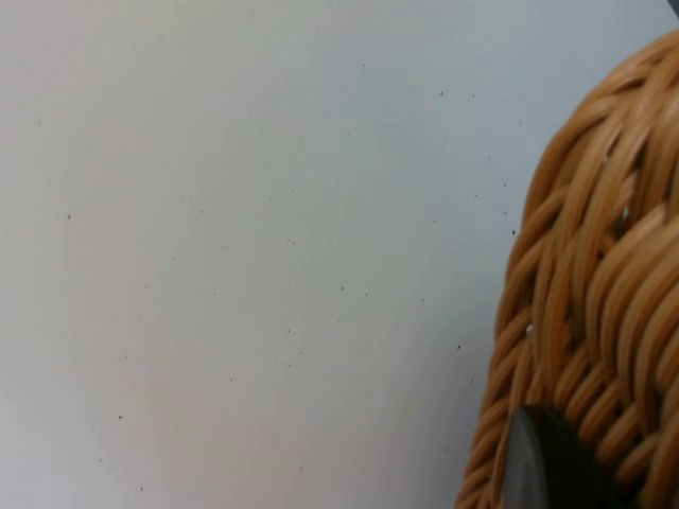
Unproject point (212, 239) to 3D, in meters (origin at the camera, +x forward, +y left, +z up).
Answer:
(0.251, 0.051, 0.010)

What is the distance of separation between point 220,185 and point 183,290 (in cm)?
4.3

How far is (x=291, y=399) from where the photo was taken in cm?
27.6

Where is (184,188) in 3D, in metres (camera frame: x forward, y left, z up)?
(0.243, 0.059, 0.029)

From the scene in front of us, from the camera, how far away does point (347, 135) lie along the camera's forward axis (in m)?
0.292

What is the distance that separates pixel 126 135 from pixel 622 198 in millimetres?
173

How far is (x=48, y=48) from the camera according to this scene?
21.1cm

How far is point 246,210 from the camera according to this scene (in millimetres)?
261

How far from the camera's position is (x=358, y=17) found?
0.964 feet

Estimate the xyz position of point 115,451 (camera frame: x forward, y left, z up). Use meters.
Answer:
(0.230, 0.080, -0.065)

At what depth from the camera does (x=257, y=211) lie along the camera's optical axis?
26.3 cm

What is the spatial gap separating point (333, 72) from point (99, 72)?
0.337ft

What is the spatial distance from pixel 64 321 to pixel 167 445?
6.1 centimetres

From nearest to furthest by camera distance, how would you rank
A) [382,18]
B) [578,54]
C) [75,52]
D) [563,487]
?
[563,487] < [75,52] < [382,18] < [578,54]

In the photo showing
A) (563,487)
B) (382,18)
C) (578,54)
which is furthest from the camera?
(578,54)

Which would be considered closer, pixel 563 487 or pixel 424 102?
pixel 563 487

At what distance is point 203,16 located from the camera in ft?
0.806

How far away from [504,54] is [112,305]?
0.255m

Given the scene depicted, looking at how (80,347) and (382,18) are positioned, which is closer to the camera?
(80,347)

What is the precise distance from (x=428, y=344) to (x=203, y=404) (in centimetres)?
12.2

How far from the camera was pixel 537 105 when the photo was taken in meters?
0.383

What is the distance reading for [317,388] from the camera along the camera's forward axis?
0.932 feet

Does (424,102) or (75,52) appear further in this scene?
(424,102)
